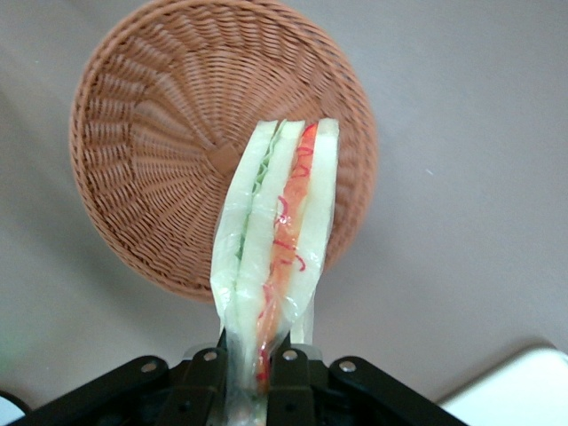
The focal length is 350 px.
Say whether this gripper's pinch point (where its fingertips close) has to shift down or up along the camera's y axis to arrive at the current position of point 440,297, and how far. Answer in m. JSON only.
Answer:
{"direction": "down", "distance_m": 0.040}

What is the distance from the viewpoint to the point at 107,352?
46.1 centimetres

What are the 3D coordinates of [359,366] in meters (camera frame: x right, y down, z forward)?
(0.023, 0.047, 0.108)

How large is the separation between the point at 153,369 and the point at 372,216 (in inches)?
12.03

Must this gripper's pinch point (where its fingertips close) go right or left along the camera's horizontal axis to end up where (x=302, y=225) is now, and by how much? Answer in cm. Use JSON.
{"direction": "right", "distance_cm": 1.9}

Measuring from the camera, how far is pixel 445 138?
1.142 ft

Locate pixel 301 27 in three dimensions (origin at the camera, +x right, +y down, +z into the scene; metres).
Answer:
(0.012, -0.158, 0.284)

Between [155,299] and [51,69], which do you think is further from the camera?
[155,299]

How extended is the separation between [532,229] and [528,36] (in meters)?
0.190

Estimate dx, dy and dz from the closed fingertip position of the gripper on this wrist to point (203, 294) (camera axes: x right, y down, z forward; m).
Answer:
(-0.074, 0.028, 0.196)

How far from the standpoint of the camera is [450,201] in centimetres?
36.5

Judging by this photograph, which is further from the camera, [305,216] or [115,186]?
[115,186]

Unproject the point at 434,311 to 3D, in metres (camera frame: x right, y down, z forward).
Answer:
(0.173, 0.109, 0.401)

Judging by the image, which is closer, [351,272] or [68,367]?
[351,272]

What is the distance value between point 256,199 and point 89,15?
327 mm

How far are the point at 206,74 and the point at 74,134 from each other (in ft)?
0.461

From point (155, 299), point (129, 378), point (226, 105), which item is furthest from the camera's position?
point (155, 299)

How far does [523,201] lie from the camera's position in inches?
14.09

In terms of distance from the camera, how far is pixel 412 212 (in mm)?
372

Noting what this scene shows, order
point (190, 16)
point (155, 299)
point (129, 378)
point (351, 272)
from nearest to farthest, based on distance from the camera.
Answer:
point (129, 378) → point (190, 16) → point (351, 272) → point (155, 299)

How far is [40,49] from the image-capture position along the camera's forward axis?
361 mm

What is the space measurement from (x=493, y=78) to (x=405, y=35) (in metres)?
0.094

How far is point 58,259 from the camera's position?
429mm

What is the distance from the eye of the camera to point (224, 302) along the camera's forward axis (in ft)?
0.461

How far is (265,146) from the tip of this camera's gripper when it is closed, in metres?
0.095

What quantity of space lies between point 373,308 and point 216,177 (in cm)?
23.5

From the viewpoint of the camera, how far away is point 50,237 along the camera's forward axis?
0.421m
